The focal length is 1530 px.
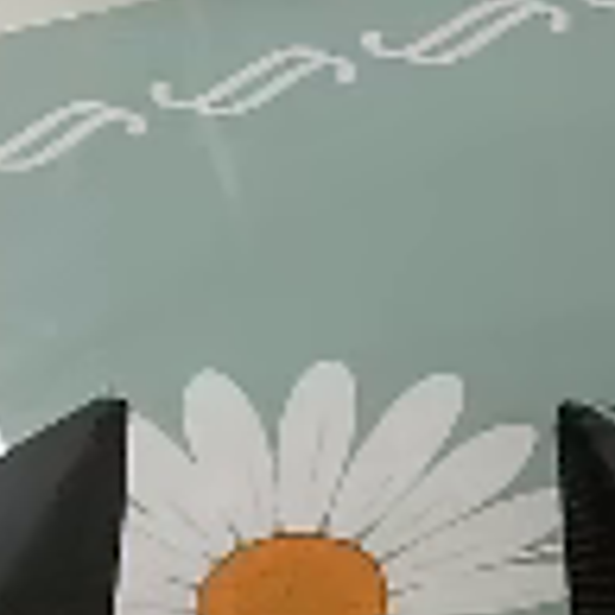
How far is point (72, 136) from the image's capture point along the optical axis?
0.244 metres

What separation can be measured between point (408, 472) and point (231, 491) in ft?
0.110

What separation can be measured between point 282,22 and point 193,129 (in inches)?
0.93

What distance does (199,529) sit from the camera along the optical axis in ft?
0.964

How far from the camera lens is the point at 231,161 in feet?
0.814

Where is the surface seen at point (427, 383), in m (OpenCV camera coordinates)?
(0.022, 0.014, 0.277)

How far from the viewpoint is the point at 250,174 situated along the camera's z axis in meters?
0.250

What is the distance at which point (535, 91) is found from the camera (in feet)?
0.799

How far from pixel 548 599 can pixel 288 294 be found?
0.301 feet

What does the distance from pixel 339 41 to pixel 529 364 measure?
74 mm

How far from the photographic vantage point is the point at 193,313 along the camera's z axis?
0.265m

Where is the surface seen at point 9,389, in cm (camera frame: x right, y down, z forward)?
(-5.3, 1.4, 27.2)

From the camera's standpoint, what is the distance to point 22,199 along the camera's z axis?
250mm

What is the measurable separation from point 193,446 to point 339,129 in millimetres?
70

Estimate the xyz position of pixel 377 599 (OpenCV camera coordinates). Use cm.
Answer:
(1.4, 5.8, 30.7)

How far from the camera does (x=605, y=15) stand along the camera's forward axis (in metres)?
0.237

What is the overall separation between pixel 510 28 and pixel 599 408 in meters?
0.080

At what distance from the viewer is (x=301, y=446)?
0.284 metres
